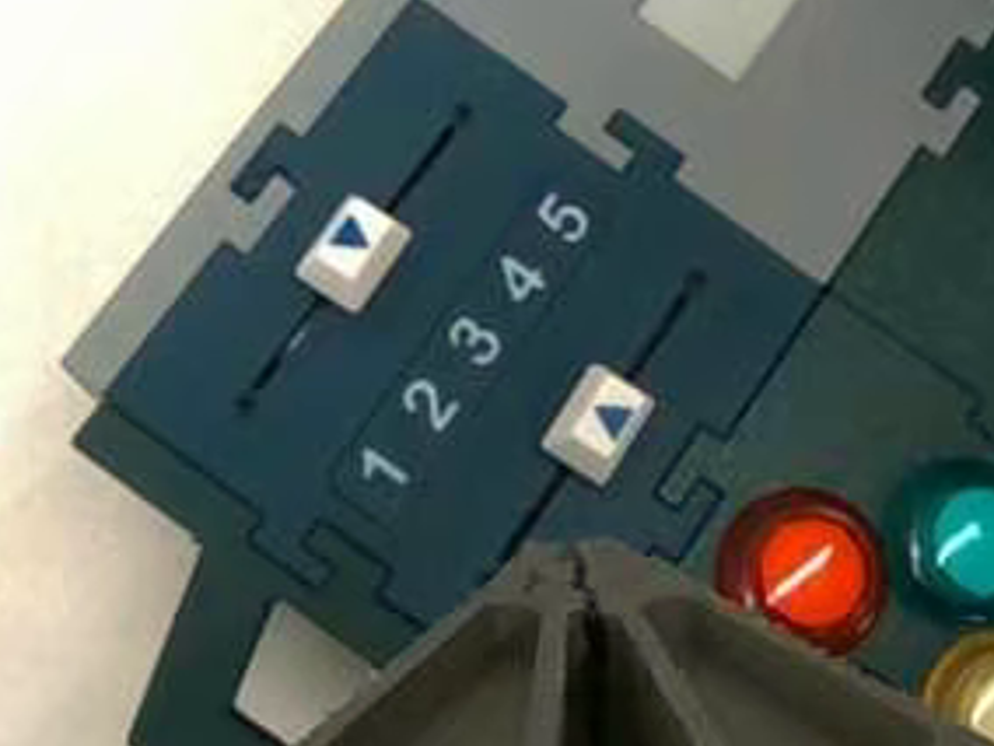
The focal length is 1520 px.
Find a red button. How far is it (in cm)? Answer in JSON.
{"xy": [806, 569], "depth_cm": 28.2}
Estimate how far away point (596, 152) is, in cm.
30.1
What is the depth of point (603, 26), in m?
0.306
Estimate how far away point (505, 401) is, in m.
0.290
